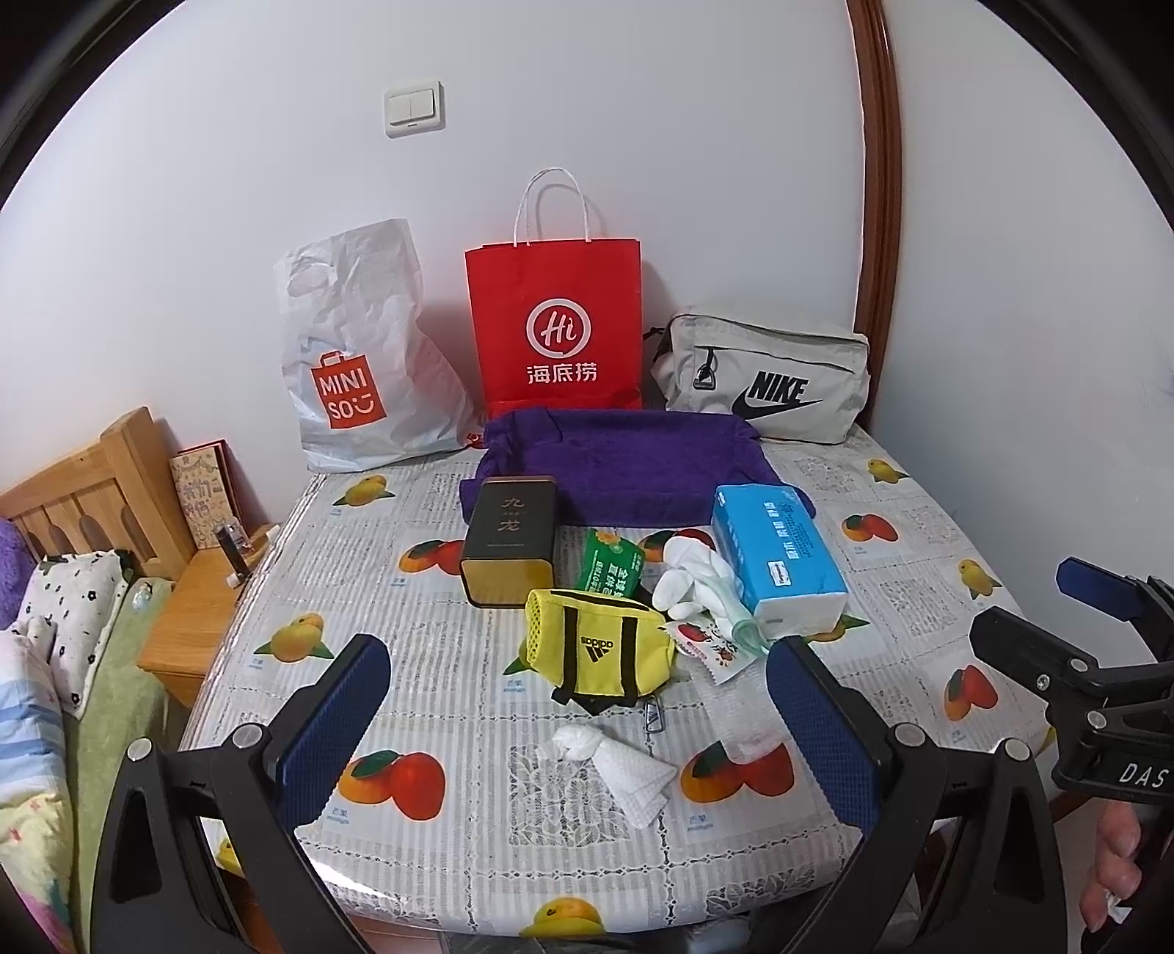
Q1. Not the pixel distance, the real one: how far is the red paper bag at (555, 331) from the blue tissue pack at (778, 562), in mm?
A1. 408 millimeters

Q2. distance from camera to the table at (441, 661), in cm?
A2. 34.9 centimeters

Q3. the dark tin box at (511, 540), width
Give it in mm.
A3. 77 millimeters

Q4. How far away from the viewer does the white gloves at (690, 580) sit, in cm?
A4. 34.5 centimeters

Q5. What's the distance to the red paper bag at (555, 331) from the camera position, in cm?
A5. 56.7 centimeters

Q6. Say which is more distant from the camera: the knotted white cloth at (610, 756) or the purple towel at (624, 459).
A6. The purple towel

